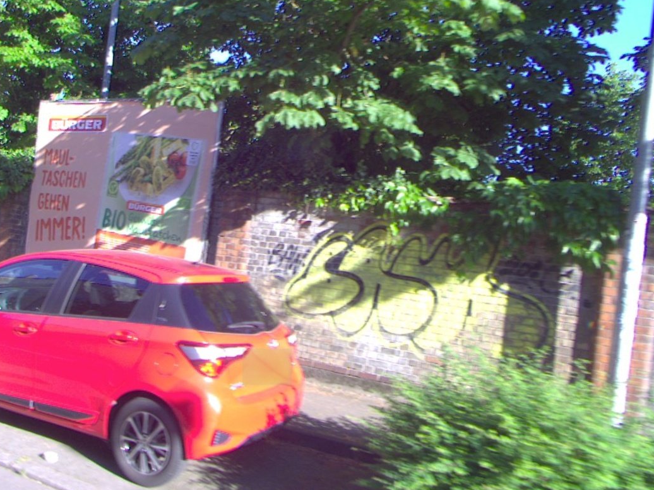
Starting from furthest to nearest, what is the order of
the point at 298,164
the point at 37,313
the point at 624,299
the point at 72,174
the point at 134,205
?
the point at 72,174, the point at 134,205, the point at 298,164, the point at 624,299, the point at 37,313

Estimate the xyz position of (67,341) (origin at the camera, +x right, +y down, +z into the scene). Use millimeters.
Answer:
(-1911, 683, 4370)

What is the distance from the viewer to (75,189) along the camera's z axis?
9.52m

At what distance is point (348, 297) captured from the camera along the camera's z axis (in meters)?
7.53

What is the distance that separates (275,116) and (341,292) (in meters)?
2.47

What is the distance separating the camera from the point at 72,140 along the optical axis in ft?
31.5

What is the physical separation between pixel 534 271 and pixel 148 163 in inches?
212

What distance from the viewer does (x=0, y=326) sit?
4.64 metres

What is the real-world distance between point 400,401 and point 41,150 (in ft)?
22.8

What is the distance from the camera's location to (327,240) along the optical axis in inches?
304

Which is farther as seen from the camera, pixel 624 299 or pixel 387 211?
pixel 387 211

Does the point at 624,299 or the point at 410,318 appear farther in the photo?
the point at 410,318

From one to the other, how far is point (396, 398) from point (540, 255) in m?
2.14

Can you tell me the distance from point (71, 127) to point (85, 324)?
6241 millimetres

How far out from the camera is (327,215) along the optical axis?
7.74 m

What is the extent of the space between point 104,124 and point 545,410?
7.71 m

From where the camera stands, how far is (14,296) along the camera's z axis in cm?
469

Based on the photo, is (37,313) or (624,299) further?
(624,299)

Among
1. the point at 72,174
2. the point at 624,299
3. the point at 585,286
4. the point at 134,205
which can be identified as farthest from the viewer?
the point at 72,174

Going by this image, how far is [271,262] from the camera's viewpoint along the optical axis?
26.1ft

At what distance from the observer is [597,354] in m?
6.41

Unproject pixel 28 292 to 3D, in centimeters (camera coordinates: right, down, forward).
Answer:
(-246, 38, 485)

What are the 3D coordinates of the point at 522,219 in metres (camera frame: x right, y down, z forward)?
(1.93, -0.25, 6.60)
